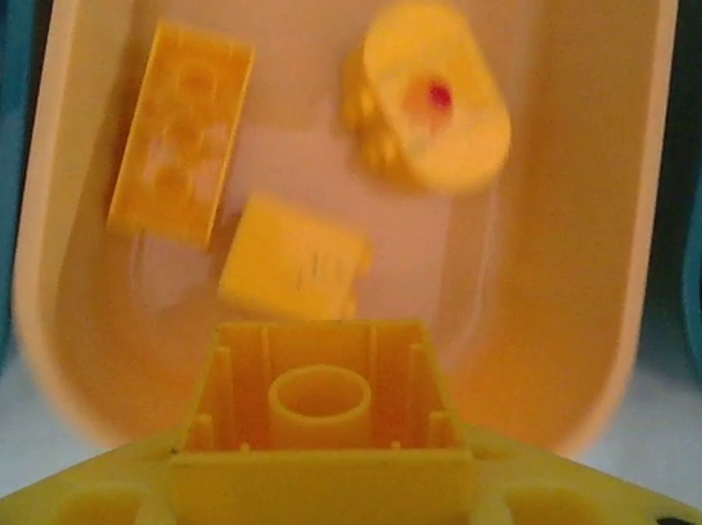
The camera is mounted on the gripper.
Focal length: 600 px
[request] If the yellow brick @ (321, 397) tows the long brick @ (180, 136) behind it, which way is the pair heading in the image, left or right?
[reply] right
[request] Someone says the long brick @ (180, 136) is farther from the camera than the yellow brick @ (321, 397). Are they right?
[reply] yes
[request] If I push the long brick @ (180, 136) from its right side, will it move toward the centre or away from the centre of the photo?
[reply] away from the centre
